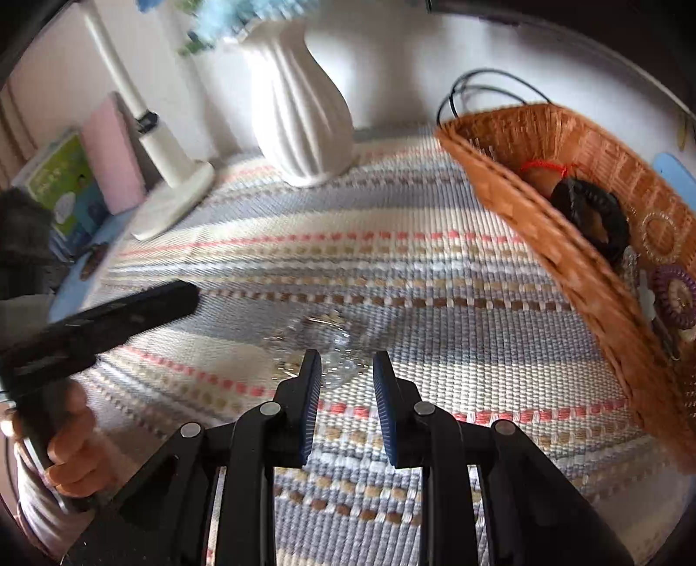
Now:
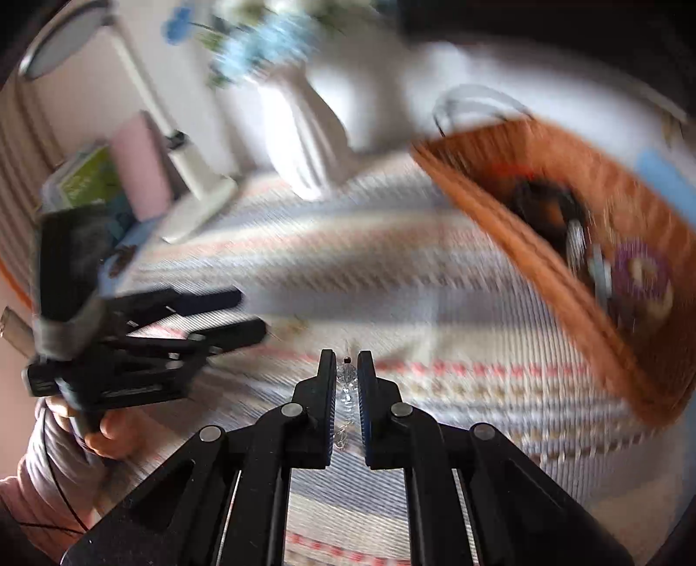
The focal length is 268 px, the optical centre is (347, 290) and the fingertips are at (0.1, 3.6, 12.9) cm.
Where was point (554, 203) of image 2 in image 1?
[594, 206]
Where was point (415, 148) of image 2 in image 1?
[439, 128]
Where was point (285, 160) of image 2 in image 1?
[273, 141]
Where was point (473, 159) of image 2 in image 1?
[501, 147]
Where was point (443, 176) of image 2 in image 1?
[477, 162]
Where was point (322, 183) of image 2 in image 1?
[318, 170]
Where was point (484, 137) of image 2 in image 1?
[514, 122]
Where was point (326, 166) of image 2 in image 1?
[322, 148]
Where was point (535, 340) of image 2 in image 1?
[569, 376]
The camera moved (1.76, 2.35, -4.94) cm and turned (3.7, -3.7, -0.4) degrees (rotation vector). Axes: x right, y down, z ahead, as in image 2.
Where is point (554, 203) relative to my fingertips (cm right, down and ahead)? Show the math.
Match in image 1: (594, 206)
Lens distortion: too large to triangulate
Depth by eye ≈ 15.8 cm
Right of the camera ≈ 16.6 cm
Down from the camera ≈ -6.9 cm
Offset = (right, down, depth) - fingertips = (16.6, -6.9, 15.8) - (0.1, 3.6, 12.9) = (16.5, -10.5, 2.9) cm
If I closed now, would that point be between the fingertips? no
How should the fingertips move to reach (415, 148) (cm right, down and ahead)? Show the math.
Match in image 1: (439, 128)
Lens distortion: too large to triangulate
Depth by eye ≈ 21.4 cm
Right of the camera ≈ 6.2 cm
Down from the camera ≈ -12.9 cm
Offset = (right, down, depth) - fingertips = (6.2, -12.9, 21.4) - (0.1, 3.6, 12.9) = (6.1, -16.5, 8.5) cm
If I closed now, would that point be between the fingertips? no
